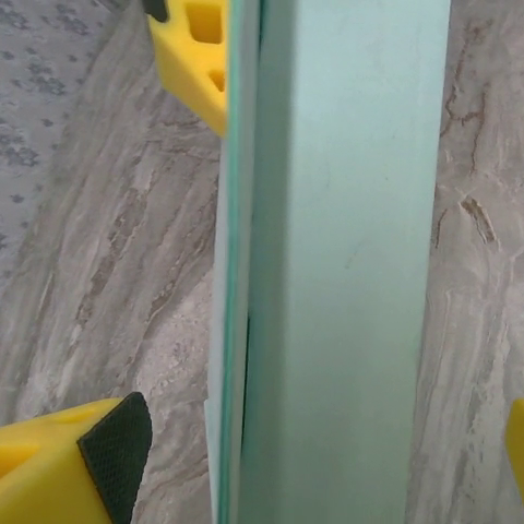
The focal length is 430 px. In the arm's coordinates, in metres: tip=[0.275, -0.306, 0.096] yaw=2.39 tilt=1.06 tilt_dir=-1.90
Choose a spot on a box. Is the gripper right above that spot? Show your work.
Box: at (334, 273)
Where the gripper would land: (457, 445)
Error right in the picture ≈ 0.020 m (measured parallel to the ground, though from here the point appears left of the landing spot)
Error up in the picture ≈ 0.021 m
Picture right, in the arm's axes = (cos(yaw), sin(yaw)) = (cos(2.39), sin(2.39)) = (-0.731, 0.683)
Picture up, in the arm's axes = (-sin(yaw), cos(yaw)) = (-0.683, -0.731)
Move = error right × picture right + error up × picture up = 0.020 × (-0.731, 0.683) + 0.021 × (-0.683, -0.731) = (-0.029, -0.002) m
Target = tip + move = (0.275, -0.306) + (-0.029, -0.002) = (0.246, -0.308) m
Distance to move = √((-0.029)² + (-0.002)²) = 0.029 m
Lined up (within 0.02 m)? 0.029 ≥ 0.02, so no
